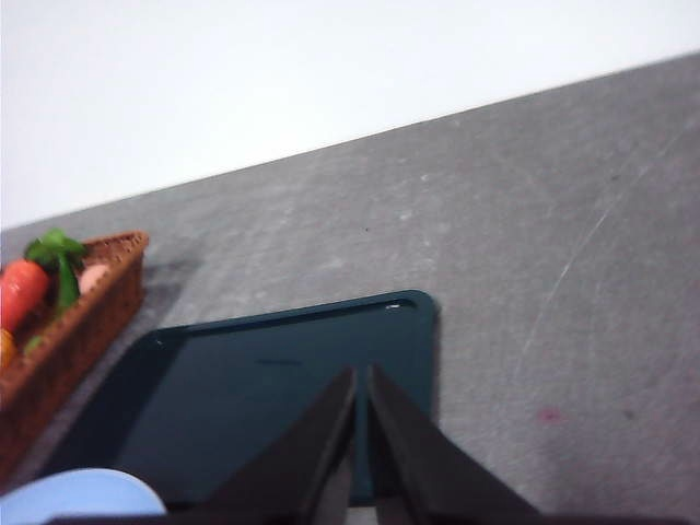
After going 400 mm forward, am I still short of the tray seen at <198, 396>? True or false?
False
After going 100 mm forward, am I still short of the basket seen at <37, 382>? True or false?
True
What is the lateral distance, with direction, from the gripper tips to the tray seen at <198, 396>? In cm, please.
left by 11.4
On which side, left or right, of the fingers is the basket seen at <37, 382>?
left
